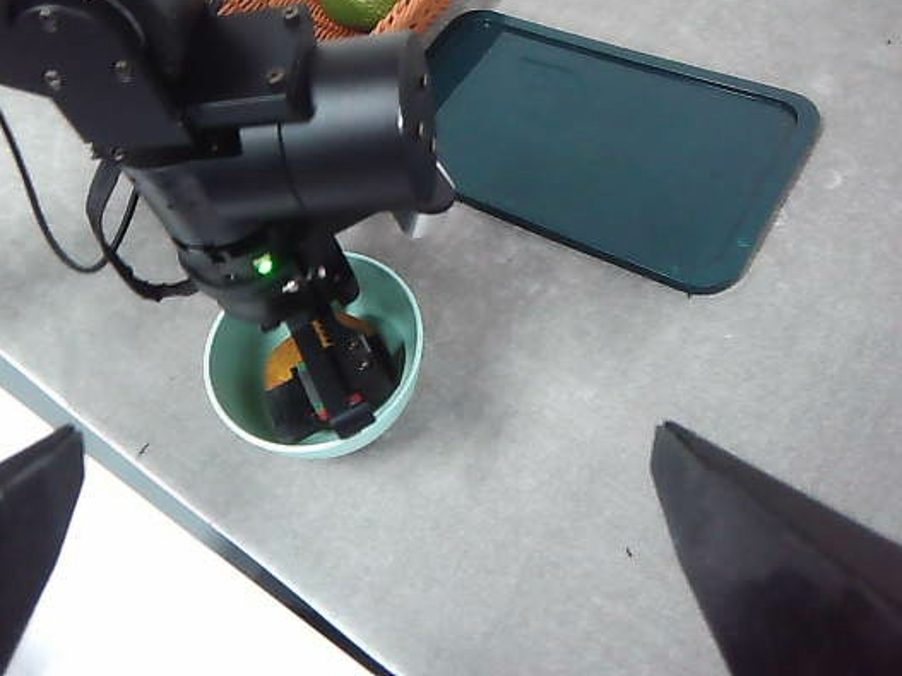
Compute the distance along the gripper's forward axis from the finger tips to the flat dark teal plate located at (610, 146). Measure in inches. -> 15.5 in.
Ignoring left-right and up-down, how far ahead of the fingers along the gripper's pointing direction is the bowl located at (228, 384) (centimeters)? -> 26.5 cm.
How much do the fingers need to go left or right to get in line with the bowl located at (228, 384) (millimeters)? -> Left: 77 mm.
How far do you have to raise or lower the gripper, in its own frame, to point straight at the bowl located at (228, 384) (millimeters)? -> Down: 142 mm.
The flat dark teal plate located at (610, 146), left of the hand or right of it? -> Right.
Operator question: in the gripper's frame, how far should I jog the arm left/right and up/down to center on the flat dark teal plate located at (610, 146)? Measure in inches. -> Right: 6.2 in, down: 1.6 in.
